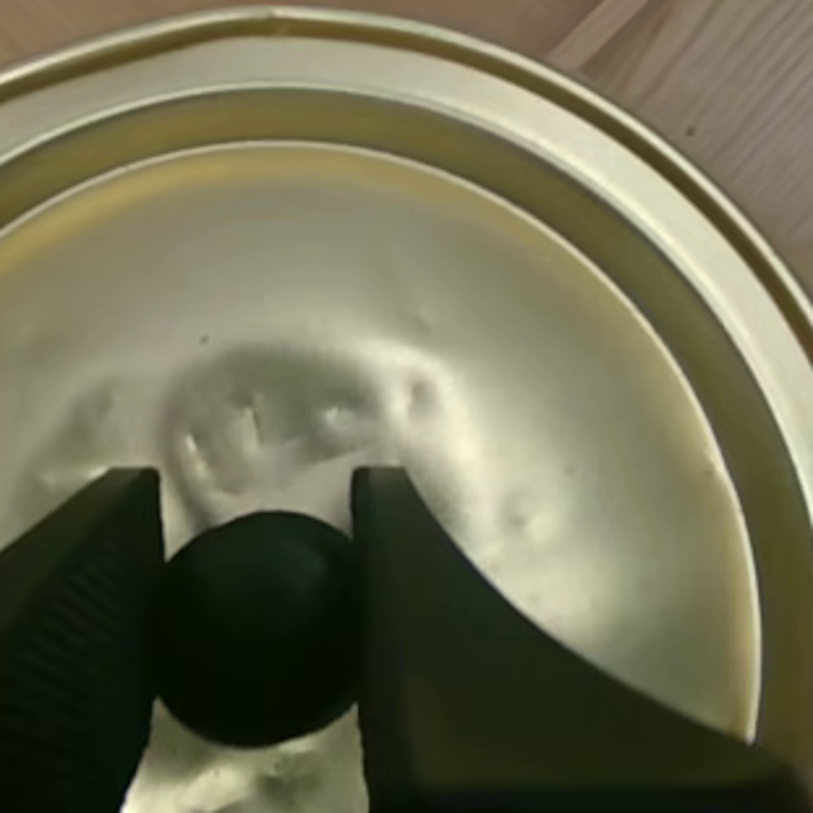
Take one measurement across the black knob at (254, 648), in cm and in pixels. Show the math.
Actual size ≈ 2.6 cm
Edge pixels: (254, 513), (254, 746)
Apparent size = 746 - 513 = 233 px
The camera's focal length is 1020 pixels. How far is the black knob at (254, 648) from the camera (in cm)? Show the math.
Depth = focal length * actual size / apparent size = 1020 * 2.6 / 233 = 11.4 cm
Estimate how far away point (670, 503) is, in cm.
14.2
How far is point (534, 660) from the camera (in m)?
0.076
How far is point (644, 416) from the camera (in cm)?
14.4
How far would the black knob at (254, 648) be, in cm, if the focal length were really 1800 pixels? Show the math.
Depth = focal length * actual size / apparent size = 1800 * 2.6 / 233 = 20.1 cm
